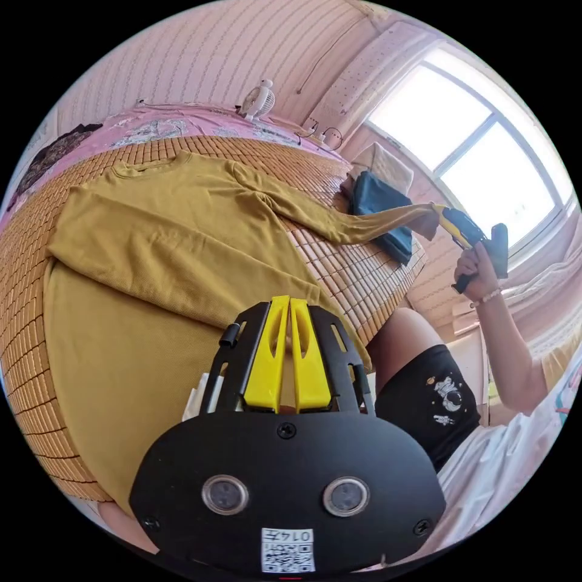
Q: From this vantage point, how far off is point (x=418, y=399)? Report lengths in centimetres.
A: about 18.0 centimetres
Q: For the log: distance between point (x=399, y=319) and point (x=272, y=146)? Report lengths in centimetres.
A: about 70.5 centimetres
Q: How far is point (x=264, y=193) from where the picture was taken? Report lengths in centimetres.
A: about 31.0 centimetres
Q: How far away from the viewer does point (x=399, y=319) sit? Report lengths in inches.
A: about 12.2 inches
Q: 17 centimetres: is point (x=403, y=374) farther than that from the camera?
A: yep
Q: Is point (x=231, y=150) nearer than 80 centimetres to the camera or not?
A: yep
